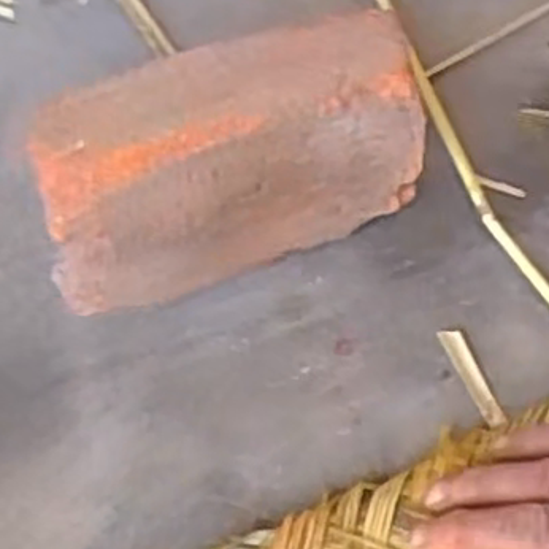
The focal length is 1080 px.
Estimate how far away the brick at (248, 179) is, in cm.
46.3
